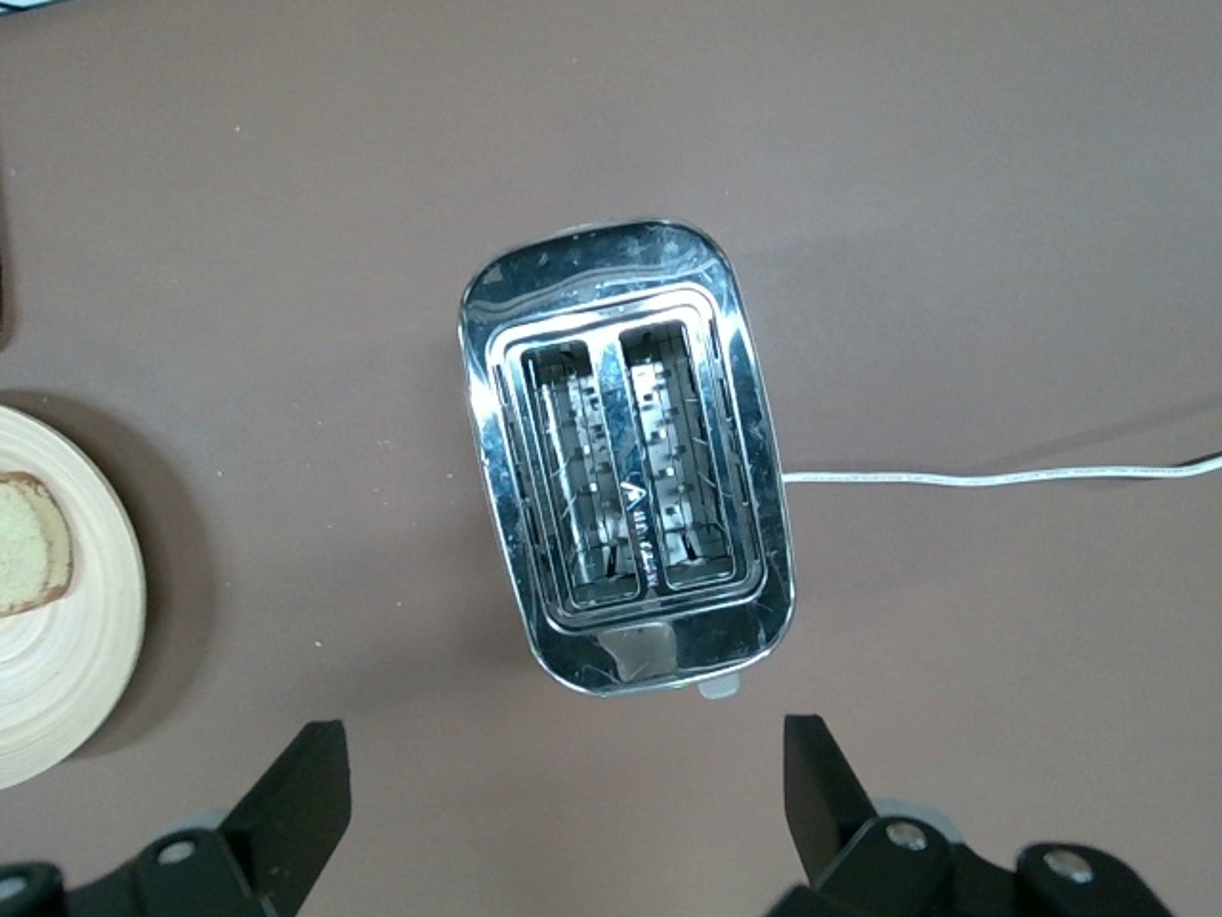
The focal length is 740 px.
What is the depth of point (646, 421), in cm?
48.4
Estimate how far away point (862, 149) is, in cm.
54.6
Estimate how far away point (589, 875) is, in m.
0.60
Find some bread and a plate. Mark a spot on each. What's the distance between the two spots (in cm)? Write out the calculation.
Bread: at (35, 539), depth ~ 54.6 cm
Plate: at (69, 650), depth ~ 57.7 cm
Offset across the image ~ 9.1 cm
Depth offset = 57.7 - 54.6 = 3.1 cm
Total distance = sqrt(offset across the image**2 + depth offset**2) = sqrt(9.1**2 + 3.1**2) = 9.6 cm
